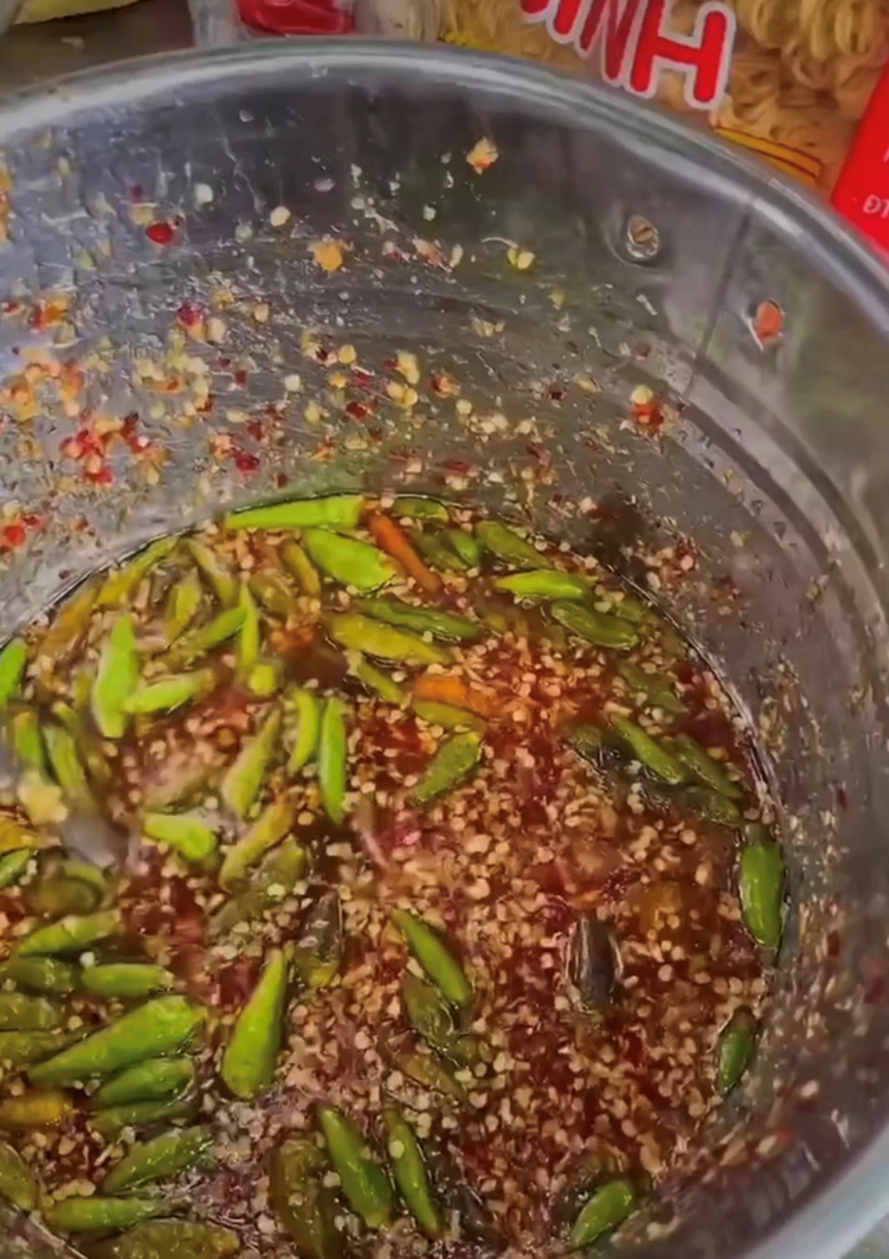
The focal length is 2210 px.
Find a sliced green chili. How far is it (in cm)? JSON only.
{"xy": [302, 514], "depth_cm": 69.6}
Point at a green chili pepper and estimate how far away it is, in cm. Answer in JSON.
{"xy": [125, 1042], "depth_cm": 60.0}
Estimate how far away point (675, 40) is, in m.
0.644
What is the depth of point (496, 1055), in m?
0.601
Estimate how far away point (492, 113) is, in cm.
60.7
